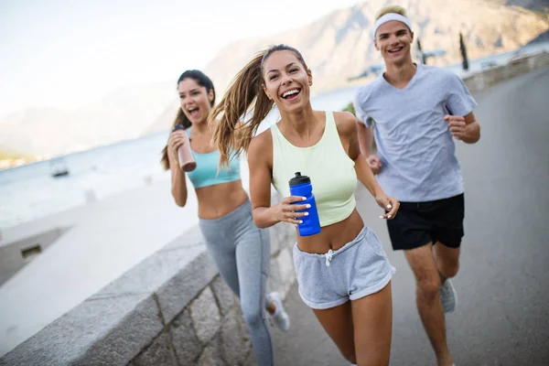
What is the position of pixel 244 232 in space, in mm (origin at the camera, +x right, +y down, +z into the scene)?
(-232, 389, 3139)

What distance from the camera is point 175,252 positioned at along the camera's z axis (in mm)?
3436

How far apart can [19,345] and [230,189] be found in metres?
1.70

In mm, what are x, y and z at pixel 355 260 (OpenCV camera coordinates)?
(437, 417, 2168)

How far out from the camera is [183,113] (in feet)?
12.2

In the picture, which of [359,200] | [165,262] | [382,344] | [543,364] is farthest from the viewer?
[359,200]

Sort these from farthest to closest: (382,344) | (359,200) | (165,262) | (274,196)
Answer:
(359,200)
(274,196)
(165,262)
(382,344)

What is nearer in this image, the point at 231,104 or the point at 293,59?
the point at 293,59

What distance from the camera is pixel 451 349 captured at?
9.77 ft

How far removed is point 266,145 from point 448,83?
151cm

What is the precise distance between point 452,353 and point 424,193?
1181 mm

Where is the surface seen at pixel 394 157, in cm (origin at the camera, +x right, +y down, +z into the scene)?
(90, -19, 302)

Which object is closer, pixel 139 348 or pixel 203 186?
pixel 139 348

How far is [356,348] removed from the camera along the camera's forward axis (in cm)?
213

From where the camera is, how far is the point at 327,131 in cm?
220

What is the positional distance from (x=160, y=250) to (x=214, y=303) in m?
0.72

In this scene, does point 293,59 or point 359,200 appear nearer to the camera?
point 293,59

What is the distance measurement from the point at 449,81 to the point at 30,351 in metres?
3.13

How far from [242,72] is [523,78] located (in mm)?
26602

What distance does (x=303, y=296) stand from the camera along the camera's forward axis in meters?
2.31

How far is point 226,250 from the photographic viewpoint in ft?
10.3

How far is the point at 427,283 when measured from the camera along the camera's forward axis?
9.07 ft

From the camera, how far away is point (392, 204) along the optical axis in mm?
2295
